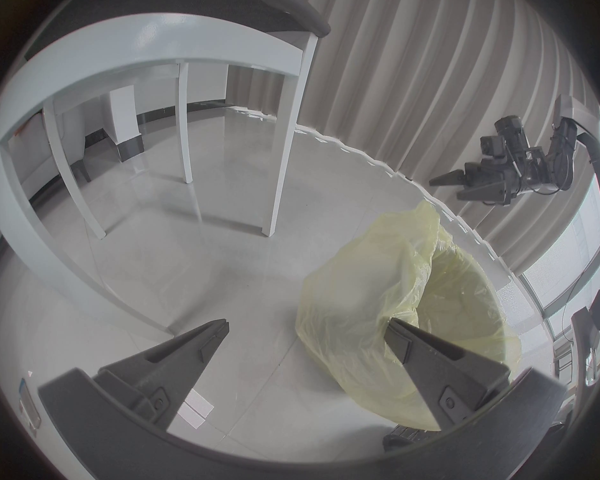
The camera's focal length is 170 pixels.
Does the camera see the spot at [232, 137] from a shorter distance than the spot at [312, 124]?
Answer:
yes
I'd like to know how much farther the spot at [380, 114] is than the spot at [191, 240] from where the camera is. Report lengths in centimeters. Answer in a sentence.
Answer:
The spot at [380, 114] sits deeper in the scene than the spot at [191, 240], by 57.2 centimeters.
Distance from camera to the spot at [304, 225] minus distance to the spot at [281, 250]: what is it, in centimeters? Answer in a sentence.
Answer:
Depth-wise, the spot at [304, 225] exceeds the spot at [281, 250] by 7.9 centimeters.
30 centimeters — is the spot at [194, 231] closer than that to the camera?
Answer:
no
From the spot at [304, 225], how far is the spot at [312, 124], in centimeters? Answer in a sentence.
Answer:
The estimated distance from the spot at [312, 124] to the spot at [304, 225] is 119.9 centimeters.
